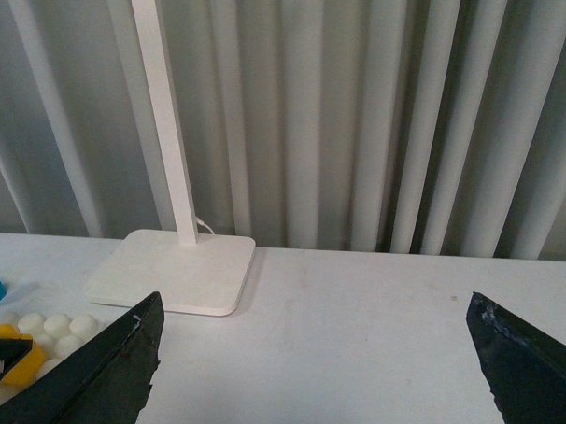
distance the block @ column 36, row 365 and the point at column 218, row 266
Use cm. Round it. 23 centimetres
distance the point at column 194, row 34 and the point at column 222, row 45
Use cm. Round it. 5 centimetres
distance the point at column 530, row 12 and the point at column 36, row 337
Use cm. Round it. 63 centimetres
distance the point at column 298, row 85 and the point at column 325, row 219
Use cm. Round it. 22 centimetres
Let me know the depth of the point at column 36, row 337. Use cm. Round it. 37 centimetres
Depth estimate for the block @ column 36, row 365, please. Use cm. Round it. 35 centimetres
How far does the camera sit from the point at column 325, row 219? Use cm. Round it. 60 centimetres
The point at column 194, row 34 is it farther from camera than the point at column 530, row 12? Answer yes or no. Yes
